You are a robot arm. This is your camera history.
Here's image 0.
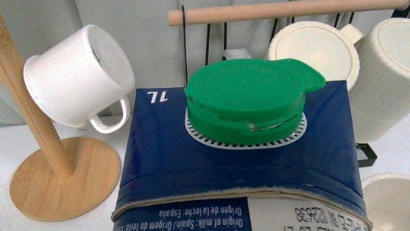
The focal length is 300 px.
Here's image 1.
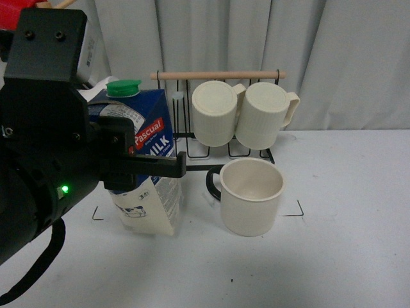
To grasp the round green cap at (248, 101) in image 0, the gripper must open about 0.031m.
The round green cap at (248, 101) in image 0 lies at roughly 0.073m from the camera.
